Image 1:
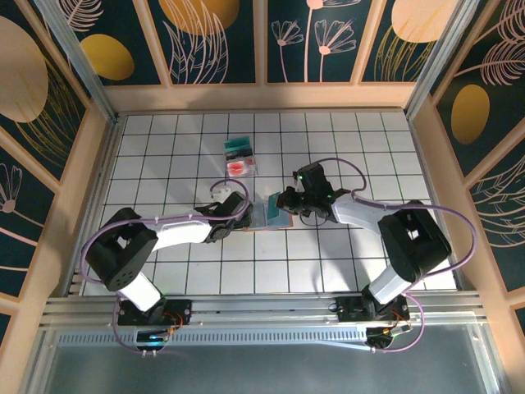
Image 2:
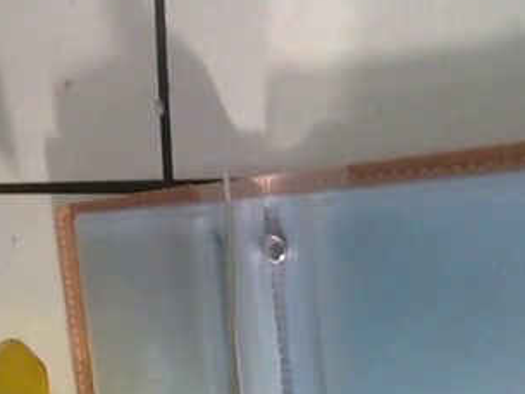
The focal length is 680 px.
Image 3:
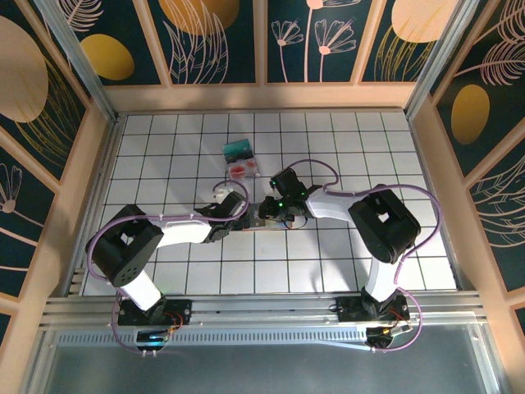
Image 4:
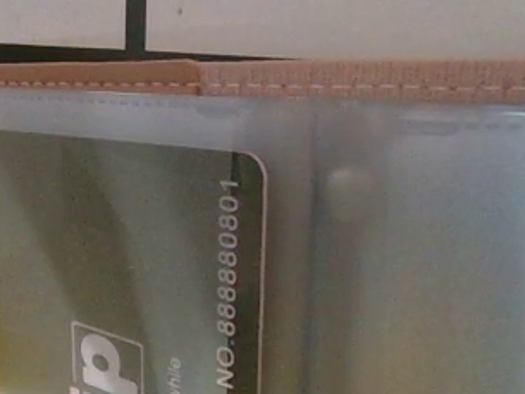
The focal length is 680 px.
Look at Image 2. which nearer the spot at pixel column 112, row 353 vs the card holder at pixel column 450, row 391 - The card holder at pixel column 450, row 391
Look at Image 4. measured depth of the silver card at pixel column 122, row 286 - 96 millimeters
